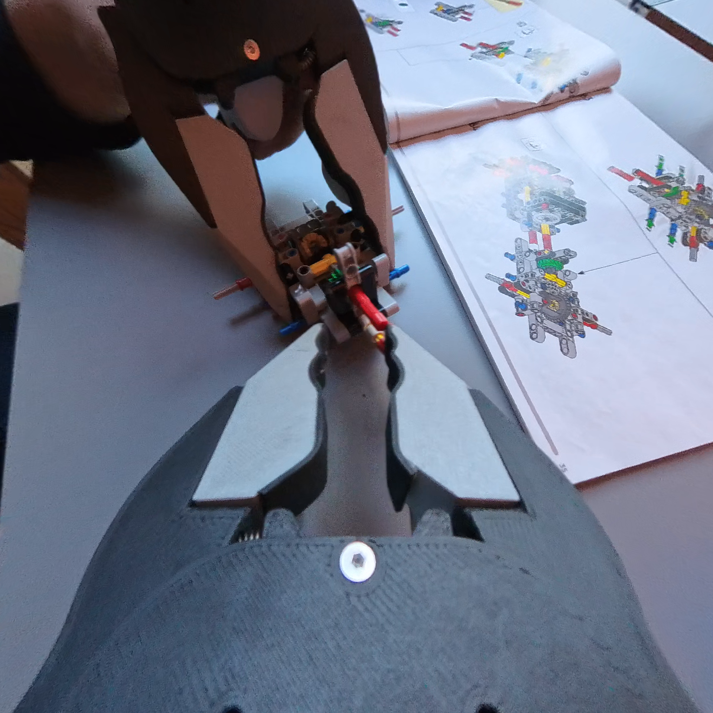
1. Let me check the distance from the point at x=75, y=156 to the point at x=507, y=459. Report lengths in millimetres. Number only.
399
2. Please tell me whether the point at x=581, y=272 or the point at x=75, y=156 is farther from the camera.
point at x=75, y=156
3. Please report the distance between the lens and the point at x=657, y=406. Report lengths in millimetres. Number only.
152
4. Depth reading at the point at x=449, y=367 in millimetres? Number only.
170
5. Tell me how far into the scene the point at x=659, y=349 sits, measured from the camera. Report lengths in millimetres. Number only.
162
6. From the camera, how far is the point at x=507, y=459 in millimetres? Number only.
72
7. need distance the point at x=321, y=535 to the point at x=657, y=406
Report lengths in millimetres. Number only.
180
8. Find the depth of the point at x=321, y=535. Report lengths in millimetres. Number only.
143
